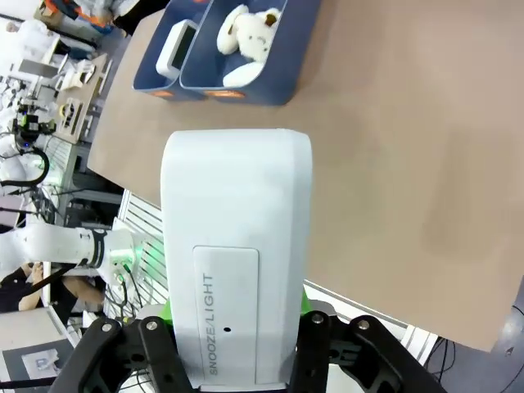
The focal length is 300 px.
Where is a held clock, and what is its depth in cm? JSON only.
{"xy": [237, 246], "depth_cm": 8.7}
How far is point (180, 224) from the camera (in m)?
0.086
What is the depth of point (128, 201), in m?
1.011
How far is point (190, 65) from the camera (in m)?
0.508
